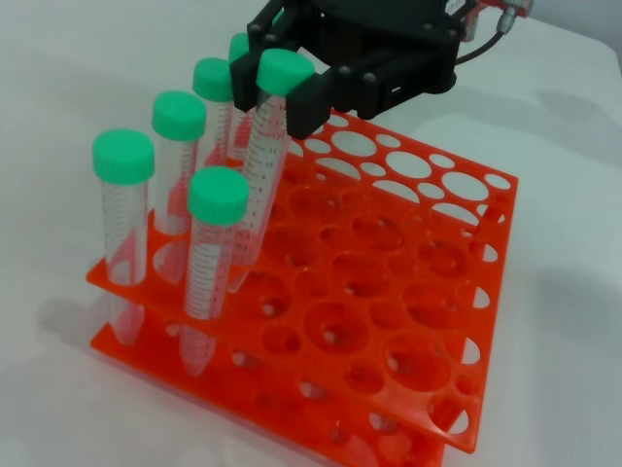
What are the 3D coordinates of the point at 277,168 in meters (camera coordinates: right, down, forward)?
(-0.011, -0.028, 0.244)

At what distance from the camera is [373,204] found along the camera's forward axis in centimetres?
32.2

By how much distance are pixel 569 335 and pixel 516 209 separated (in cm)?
11.8

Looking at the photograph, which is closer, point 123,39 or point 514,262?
point 514,262

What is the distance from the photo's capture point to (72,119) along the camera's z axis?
403 millimetres

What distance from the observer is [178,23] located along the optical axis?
0.54m

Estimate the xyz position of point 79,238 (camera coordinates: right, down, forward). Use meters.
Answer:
(-0.123, 0.001, 0.326)

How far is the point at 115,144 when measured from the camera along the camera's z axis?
0.21 metres

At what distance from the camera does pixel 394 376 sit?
0.960 feet

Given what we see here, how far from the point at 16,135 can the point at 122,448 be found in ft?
0.74

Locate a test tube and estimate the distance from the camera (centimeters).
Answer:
(259,174), 24.4 centimeters

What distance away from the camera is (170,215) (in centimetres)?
26.4

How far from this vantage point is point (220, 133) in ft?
0.91

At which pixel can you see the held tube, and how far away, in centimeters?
[124,224], 22.4 centimeters

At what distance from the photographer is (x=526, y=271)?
39.5 cm

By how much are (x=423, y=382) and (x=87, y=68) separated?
1.122 feet

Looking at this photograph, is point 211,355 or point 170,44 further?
point 170,44

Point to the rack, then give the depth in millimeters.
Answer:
(407, 322), 261 millimeters

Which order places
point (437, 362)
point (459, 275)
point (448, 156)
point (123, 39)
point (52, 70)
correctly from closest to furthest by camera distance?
point (437, 362), point (459, 275), point (448, 156), point (52, 70), point (123, 39)

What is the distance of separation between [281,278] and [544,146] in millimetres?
361
